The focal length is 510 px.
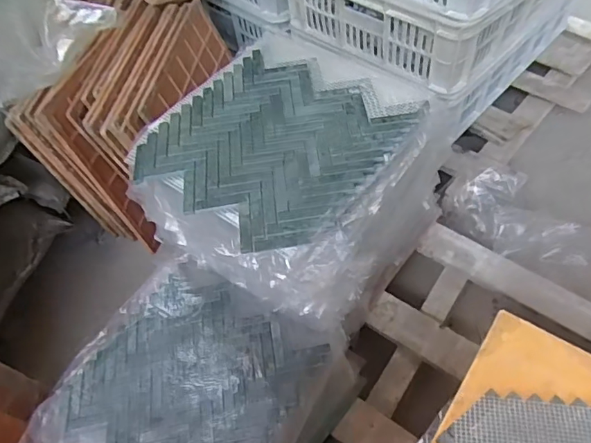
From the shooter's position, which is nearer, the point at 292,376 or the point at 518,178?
the point at 292,376

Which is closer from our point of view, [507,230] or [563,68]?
[507,230]

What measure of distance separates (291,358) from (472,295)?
401 millimetres

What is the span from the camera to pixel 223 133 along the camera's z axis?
0.64 metres

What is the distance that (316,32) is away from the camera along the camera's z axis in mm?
959

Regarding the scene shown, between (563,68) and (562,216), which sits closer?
(562,216)

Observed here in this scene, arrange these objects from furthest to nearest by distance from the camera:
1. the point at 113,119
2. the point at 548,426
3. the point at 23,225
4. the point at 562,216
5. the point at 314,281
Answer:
the point at 562,216 > the point at 23,225 > the point at 113,119 > the point at 314,281 > the point at 548,426

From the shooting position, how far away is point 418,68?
2.831ft

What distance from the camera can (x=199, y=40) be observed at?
3.012ft

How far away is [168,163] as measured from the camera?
0.62m

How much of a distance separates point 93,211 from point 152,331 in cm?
31.7

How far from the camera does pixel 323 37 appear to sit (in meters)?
0.96

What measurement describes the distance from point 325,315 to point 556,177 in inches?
25.28

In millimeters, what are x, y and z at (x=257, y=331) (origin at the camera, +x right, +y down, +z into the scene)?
(-53, 156, 721)

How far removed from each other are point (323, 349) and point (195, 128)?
13.33 inches

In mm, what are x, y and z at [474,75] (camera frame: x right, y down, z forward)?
(314, -256, 872)

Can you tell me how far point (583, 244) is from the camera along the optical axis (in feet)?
2.88

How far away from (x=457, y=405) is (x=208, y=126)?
43.3cm

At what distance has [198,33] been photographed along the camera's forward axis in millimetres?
915

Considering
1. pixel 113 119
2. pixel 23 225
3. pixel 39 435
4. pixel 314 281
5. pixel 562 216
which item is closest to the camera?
pixel 314 281

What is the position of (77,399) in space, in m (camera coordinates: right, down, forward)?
(-0.281, 0.231, 0.678)

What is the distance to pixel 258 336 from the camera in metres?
0.72

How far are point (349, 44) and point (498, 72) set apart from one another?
0.30 m
